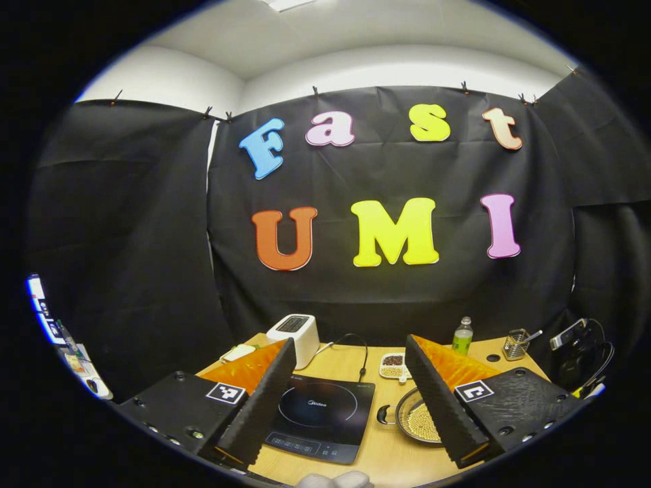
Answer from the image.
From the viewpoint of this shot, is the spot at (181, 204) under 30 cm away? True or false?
false

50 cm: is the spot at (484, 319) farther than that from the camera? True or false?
true

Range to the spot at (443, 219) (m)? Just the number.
0.725

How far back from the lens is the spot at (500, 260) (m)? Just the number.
0.638

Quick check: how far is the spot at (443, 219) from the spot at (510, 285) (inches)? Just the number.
16.9

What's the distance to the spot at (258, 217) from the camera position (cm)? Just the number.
93.6

